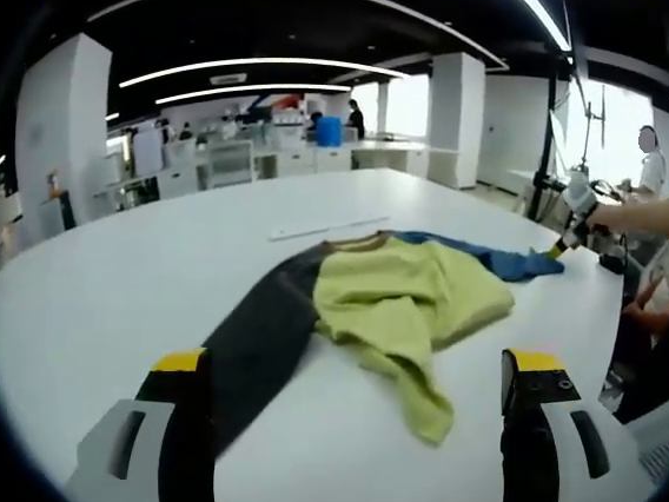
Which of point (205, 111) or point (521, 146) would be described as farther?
point (205, 111)

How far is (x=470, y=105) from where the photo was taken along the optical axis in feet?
10.500

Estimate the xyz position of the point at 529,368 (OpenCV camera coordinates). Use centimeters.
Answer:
(7.7, 4.8, 6.9)

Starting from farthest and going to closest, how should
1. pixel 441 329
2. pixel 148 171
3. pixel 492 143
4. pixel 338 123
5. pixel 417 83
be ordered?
pixel 417 83 → pixel 492 143 → pixel 338 123 → pixel 148 171 → pixel 441 329

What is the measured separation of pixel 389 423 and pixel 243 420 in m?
0.129

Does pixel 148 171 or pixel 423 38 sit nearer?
pixel 148 171

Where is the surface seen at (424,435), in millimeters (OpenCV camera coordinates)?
(72, 156, 158)

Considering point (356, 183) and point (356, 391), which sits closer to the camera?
point (356, 391)

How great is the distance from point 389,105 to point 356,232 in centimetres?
579.9

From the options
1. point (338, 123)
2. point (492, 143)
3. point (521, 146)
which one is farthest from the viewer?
point (492, 143)

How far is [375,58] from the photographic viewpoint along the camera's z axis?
396.8cm

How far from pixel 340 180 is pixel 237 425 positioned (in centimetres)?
91.8

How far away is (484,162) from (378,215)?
471.8cm

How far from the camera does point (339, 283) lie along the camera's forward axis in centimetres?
35.6

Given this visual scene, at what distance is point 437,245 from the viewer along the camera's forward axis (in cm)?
41.3

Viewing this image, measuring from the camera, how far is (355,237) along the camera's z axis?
0.512 metres

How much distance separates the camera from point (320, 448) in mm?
157

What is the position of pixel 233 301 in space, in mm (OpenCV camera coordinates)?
(-145, 71, 332)

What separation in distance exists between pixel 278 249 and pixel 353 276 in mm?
174

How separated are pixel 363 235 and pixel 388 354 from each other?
1.092 feet

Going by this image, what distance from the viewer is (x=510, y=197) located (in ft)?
11.907

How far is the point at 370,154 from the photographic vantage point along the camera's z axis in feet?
9.603

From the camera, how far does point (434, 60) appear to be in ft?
10.520
